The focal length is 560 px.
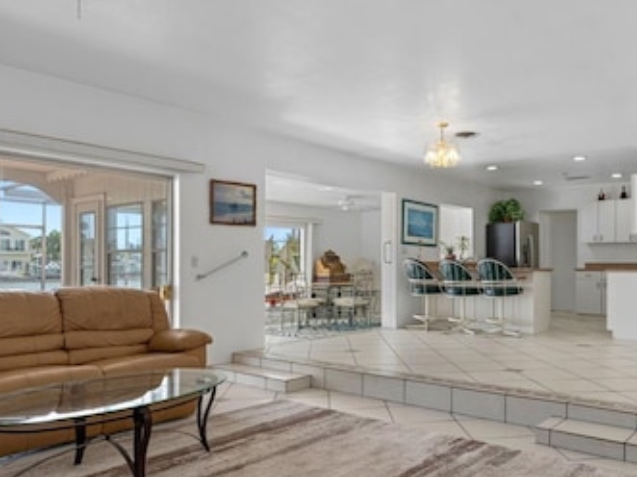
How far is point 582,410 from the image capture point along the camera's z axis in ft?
11.1

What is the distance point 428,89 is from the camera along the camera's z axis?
4.49 meters

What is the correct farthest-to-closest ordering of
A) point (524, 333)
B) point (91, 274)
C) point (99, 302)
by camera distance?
point (524, 333) → point (91, 274) → point (99, 302)

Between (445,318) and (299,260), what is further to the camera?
(299,260)

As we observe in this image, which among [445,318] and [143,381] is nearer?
[143,381]

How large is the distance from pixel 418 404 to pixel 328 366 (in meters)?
1.07

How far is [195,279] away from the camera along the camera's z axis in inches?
223

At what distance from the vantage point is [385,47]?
145 inches

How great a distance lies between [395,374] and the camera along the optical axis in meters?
4.58

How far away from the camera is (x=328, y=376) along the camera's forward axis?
5.02 m

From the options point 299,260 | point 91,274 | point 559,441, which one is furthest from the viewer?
point 299,260

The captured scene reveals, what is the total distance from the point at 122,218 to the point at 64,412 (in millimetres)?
3160

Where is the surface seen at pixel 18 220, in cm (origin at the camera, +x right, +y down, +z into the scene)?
(-229, -13, 485)

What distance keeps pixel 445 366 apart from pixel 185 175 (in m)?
3.06

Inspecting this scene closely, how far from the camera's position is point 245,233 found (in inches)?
241

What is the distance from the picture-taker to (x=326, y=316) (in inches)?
396

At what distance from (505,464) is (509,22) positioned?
254cm

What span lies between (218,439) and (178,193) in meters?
2.70

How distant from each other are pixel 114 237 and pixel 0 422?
3148 millimetres

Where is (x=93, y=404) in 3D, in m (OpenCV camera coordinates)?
(-1.05, 0.81, 2.87)

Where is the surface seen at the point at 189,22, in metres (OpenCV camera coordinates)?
(-0.72, -1.27, 3.53)

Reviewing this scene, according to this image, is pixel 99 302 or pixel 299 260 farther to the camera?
pixel 299 260

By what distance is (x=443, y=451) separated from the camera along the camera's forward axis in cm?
318
